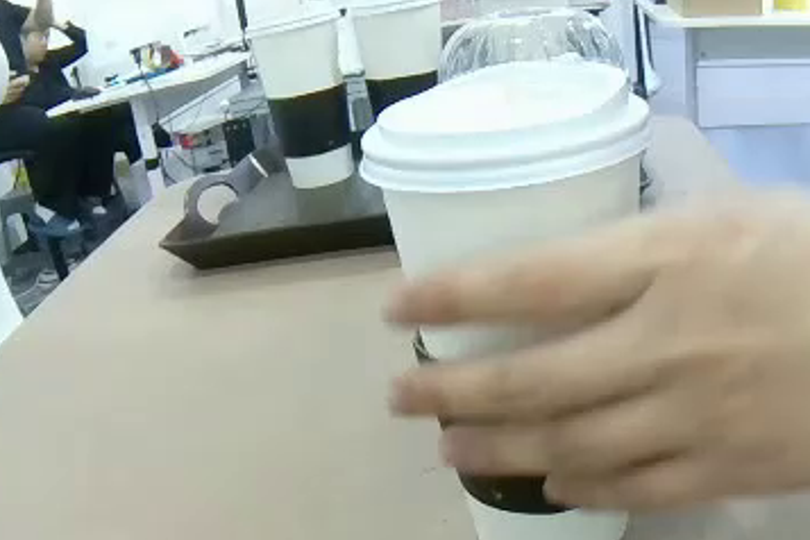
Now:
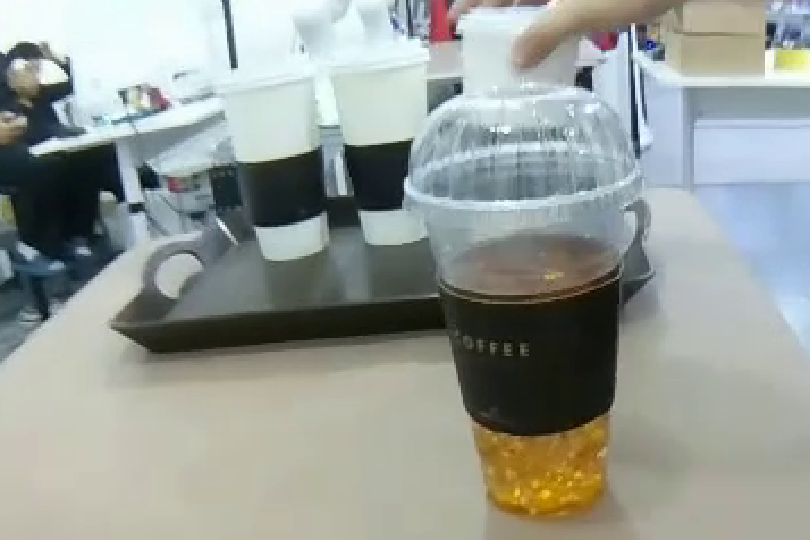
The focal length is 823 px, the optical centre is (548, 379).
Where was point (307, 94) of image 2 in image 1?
[330, 34]
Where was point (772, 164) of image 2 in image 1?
[778, 106]
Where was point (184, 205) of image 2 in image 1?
[198, 161]
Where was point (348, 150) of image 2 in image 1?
[370, 85]
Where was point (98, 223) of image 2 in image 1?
[112, 184]
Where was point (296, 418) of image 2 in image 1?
[335, 311]
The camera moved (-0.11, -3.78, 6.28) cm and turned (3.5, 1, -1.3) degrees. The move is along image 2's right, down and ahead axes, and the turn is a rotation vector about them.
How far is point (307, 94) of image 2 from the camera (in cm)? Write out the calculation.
Match in image 1: (330, 34)
Lens distortion: too large to triangulate
Depth ≈ 62.8 cm
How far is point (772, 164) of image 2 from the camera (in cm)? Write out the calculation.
Match in image 1: (778, 106)
Lens distortion: too large to triangulate
Depth ≈ 432.5 cm
